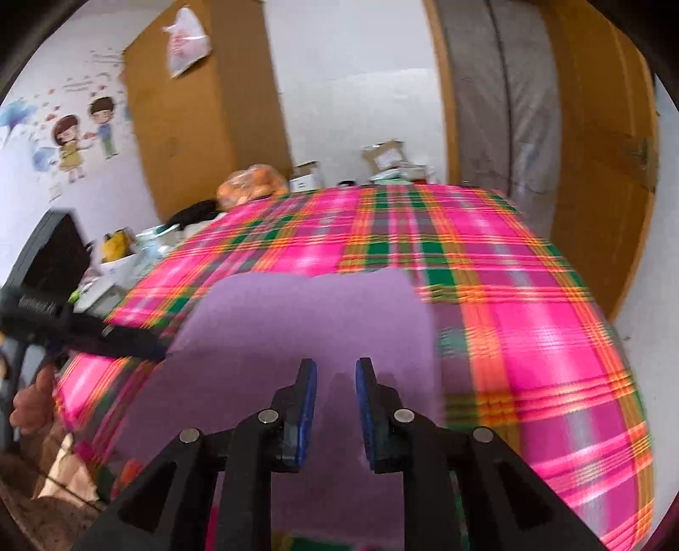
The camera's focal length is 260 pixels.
Prompt: Checking: how far is the spot at pixel (358, 208) from the spot at pixel (178, 209), in millimetres?
Response: 1343

Prompt: Quick one: depth of the spot at pixel (530, 146), in millimetres?
Response: 1117

Prompt: Looking at this photo, what's the depth of the spot at pixel (350, 245), in millimetres?
Response: 379

Prompt: Compute the depth of the spot at pixel (358, 208) in camera coordinates. Answer in millimetres.
Response: 514

Prompt: How far is the spot at pixel (178, 209) from me, looking through this camera, in millimetres?
Response: 1317

Prompt: Of the spot at pixel (378, 259) and the spot at pixel (517, 288), which sits deeper in the scene?
Response: spot at pixel (378, 259)

Prompt: Tell me the distance from the viewpoint to the spot at pixel (332, 97). Answer in millimetres.
Response: 1175

